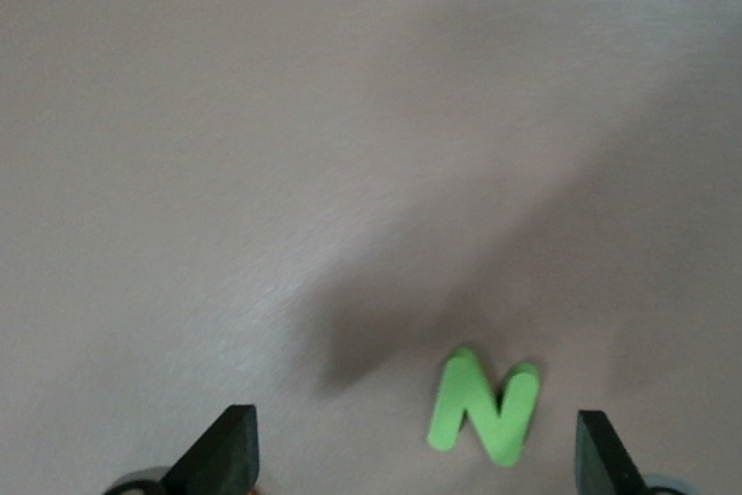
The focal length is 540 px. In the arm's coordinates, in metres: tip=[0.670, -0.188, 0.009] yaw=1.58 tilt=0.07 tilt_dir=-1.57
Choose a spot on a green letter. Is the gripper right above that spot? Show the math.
Green letter: pixel (464, 393)
Spot straight below the gripper: (423, 416)
Offset right in the picture ≈ 0.014 m
Offset up in the picture ≈ 0.010 m
Picture right, in the arm's axes = (cos(yaw), sin(yaw)) = (cos(1.58), sin(1.58)) = (-0.009, 1.000)
Picture up, in the arm's axes = (-sin(yaw), cos(yaw)) = (-1.000, -0.009)
Move = offset right · picture right + offset up · picture up = 0.014 · (-0.009, 1.000) + 0.010 · (-1.000, -0.009) = (-0.010, 0.014) m
Target = tip + move = (0.670, -0.188) + (-0.010, 0.014) = (0.660, -0.174) m
Length of the move = √((-0.010)² + 0.014²) = 0.017 m
Lined up (within 0.02 m)? 0.017 < 0.02, so yes
